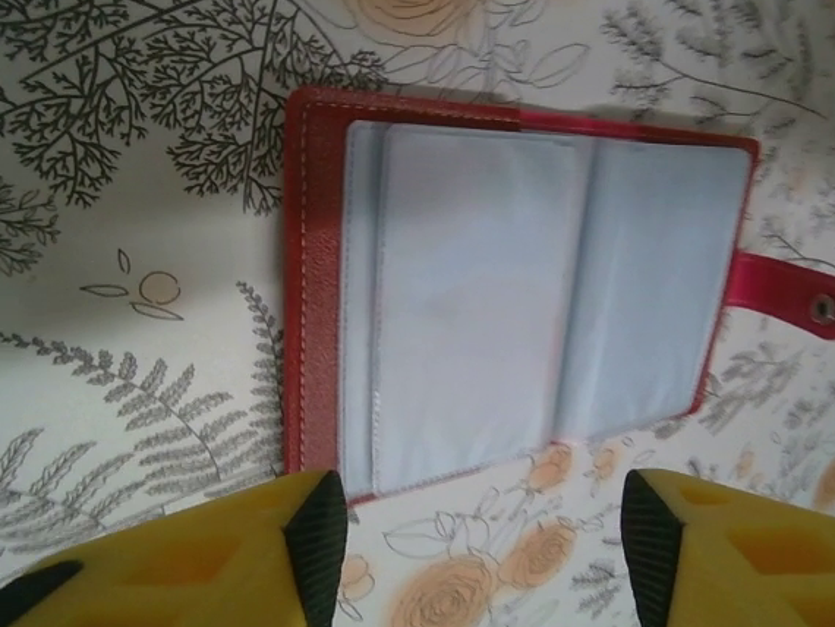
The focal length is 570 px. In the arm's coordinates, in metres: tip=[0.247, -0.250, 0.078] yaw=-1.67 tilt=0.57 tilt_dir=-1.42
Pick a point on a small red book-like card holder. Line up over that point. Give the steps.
Small red book-like card holder: at (513, 279)
Going straight down, the gripper lands at: (365, 373)
Gap right in the image ≈ 0.043 m
Gap up in the image ≈ 0.016 m
Image right, in the arm's axes = (cos(yaw), sin(yaw)) = (cos(-1.67), sin(-1.67)) = (-0.099, -0.995)
Image up, in the arm's axes = (-sin(yaw), cos(yaw)) = (0.995, -0.099)
Move = gap right × image right + gap up × image up = 0.043 × (-0.099, -0.995) + 0.016 × (0.995, -0.099) = (0.012, -0.044) m
Goal = tip + move = (0.247, -0.250) + (0.012, -0.044) = (0.259, -0.294) m
Length of the move = √(0.012² + (-0.044)²) = 0.046 m
Lined up before moving (within 0.02 m)? 0.046 ≥ 0.02, so no
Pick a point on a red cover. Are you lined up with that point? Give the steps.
Red cover: at (815, 301)
Going straight down, the gripper lands at: (365, 373)
Gap right in the image ≈ 0.146 m
Gap up in the image ≈ -0.004 m
Image right, in the arm's axes = (cos(yaw), sin(yaw)) = (cos(-1.67), sin(-1.67)) = (-0.099, -0.995)
Image up, in the arm's axes = (-sin(yaw), cos(yaw)) = (0.995, -0.099)
Move = gap right × image right + gap up × image up = 0.146 × (-0.099, -0.995) + (-0.004) × (0.995, -0.099) = (-0.018, -0.145) m
Goal = tip + move = (0.247, -0.250) + (-0.018, -0.145) = (0.229, -0.395) m
Length of the move = √((-0.018)² + (-0.145)²) = 0.146 m
Lined up (within 0.02 m)? 0.146 ≥ 0.02, so no
